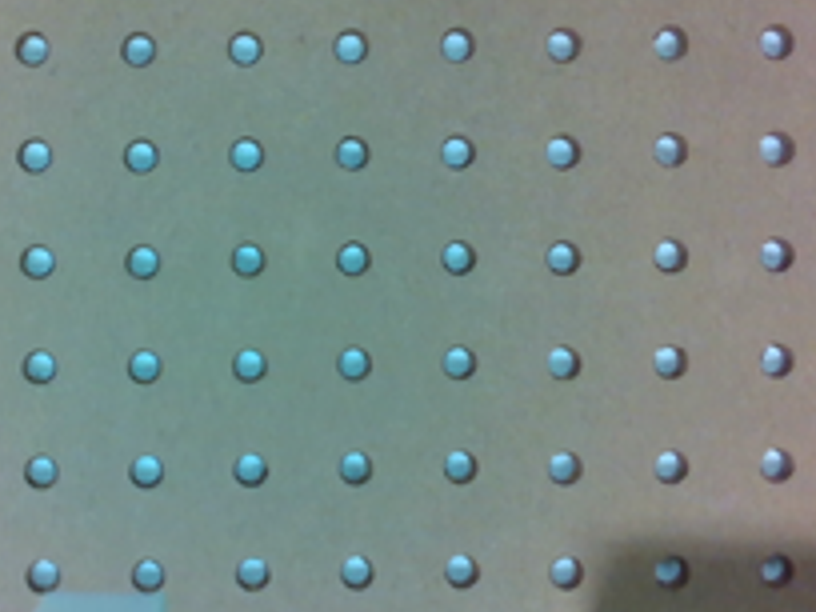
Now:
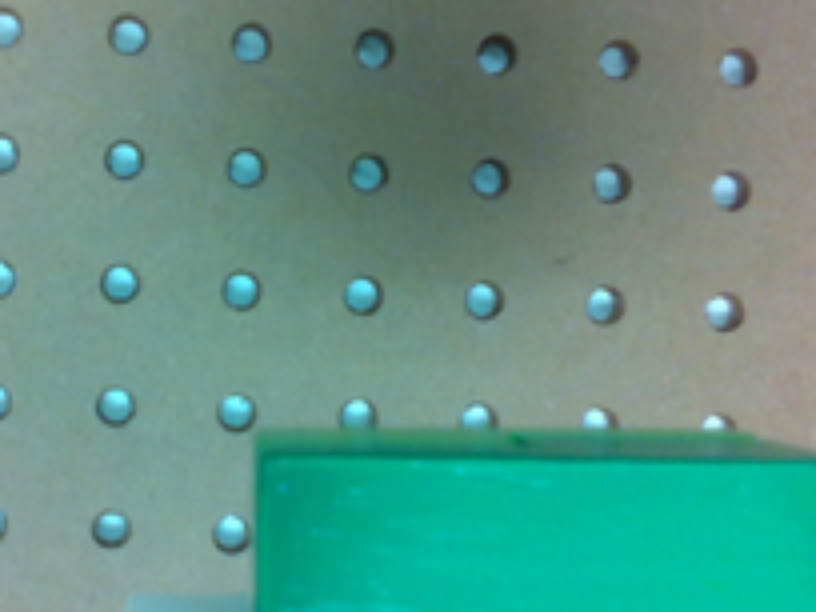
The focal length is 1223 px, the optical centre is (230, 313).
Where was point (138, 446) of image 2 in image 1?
out of view
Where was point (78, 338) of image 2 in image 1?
out of view
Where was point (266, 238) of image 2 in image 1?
[584, 527]
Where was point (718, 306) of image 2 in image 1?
out of view
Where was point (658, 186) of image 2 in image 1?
out of view
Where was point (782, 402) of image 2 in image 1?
out of view
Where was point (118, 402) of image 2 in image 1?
out of view
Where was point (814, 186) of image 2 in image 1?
out of view
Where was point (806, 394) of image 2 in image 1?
out of view
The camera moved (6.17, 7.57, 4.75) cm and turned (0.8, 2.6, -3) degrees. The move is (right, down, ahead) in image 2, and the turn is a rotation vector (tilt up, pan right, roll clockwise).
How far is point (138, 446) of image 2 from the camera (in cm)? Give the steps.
Same point in image 1: out of view, so can't triangulate
Depth ≈ 25.4 cm
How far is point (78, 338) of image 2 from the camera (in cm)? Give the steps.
Same point in image 1: out of view, so can't triangulate
Depth ≈ 25.2 cm
